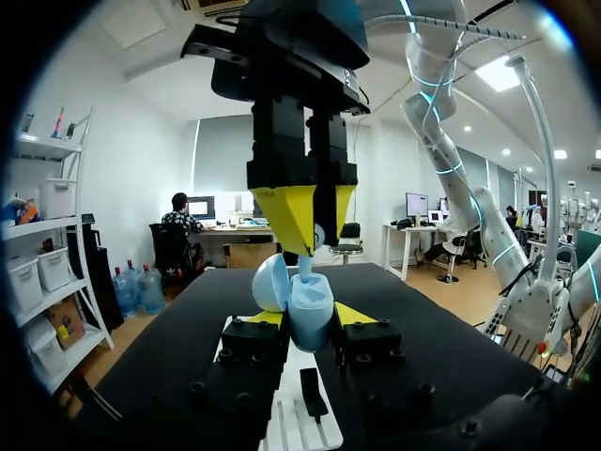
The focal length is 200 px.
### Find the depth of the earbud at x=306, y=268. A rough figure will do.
approximately 0.1 meters

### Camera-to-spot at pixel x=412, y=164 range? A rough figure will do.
approximately 2.9 meters

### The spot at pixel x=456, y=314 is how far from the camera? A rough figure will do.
approximately 1.3 meters

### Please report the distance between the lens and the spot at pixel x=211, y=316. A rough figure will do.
approximately 0.4 meters

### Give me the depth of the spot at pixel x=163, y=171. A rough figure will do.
approximately 2.2 meters

